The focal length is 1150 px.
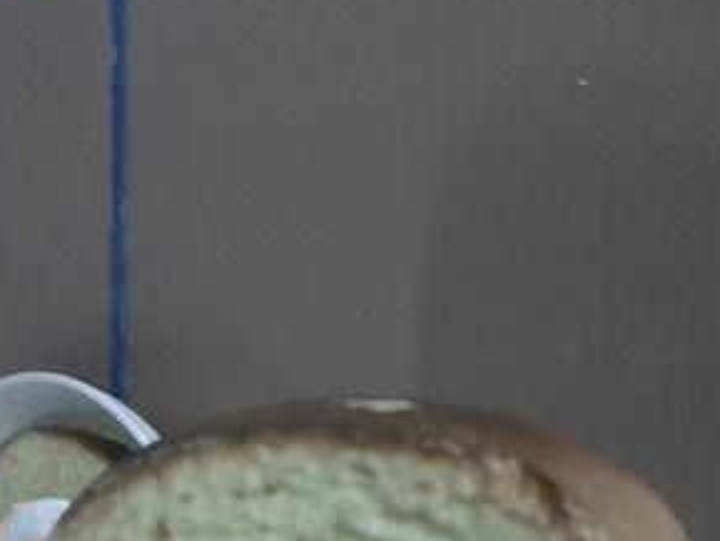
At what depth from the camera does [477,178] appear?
0.354m

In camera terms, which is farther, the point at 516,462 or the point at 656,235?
the point at 656,235

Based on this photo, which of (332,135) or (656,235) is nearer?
(656,235)

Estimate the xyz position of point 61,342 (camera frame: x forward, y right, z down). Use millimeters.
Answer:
(488, -121, 30)

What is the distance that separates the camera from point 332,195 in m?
0.393

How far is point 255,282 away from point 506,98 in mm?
121

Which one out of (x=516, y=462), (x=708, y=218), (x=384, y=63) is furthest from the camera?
(x=384, y=63)

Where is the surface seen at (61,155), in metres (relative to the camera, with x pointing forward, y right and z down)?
(0.489, -0.121, -0.047)

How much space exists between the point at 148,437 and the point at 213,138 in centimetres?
11.0

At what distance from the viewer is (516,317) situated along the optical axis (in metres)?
0.344

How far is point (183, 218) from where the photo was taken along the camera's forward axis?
44.1cm

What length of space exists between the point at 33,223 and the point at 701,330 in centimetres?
30.3

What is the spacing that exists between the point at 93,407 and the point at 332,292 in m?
0.104

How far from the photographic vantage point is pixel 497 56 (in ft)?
1.146

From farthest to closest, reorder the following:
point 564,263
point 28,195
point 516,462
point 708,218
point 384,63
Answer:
point 28,195 → point 384,63 → point 564,263 → point 708,218 → point 516,462

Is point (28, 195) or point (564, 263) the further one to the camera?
point (28, 195)

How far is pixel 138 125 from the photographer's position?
0.458 metres

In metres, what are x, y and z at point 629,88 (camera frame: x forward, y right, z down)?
(0.320, 0.076, -0.052)

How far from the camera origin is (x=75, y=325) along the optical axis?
482 mm

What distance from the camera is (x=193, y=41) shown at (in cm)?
43.8

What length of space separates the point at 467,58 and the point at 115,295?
0.604 ft

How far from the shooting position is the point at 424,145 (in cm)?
36.7

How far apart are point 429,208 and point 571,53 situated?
0.222 ft
